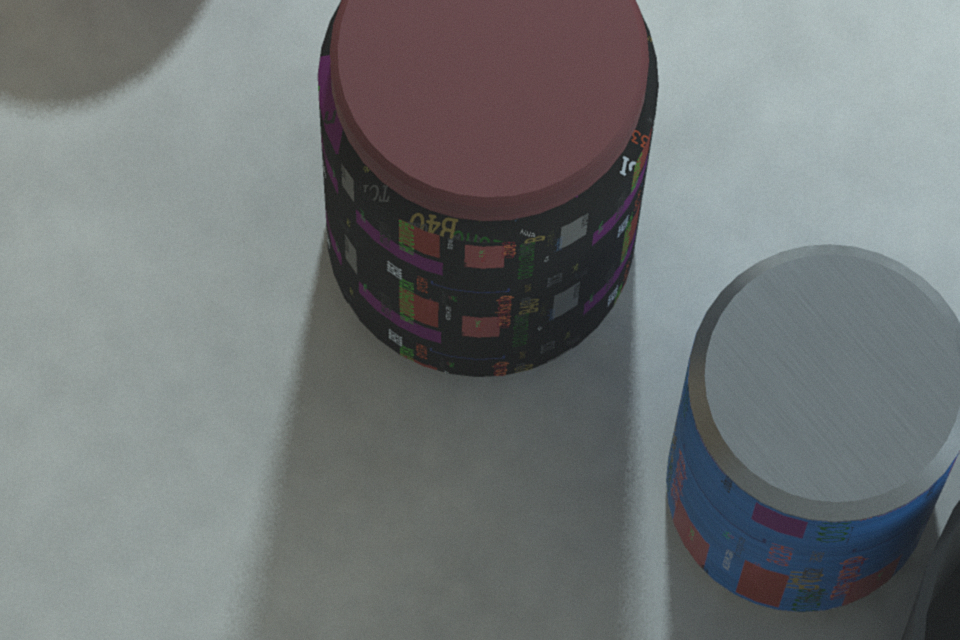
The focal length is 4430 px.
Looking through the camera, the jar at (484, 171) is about 1.106 m away.
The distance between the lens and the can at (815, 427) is 1.128 m.
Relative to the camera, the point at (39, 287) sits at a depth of 1.251 m.
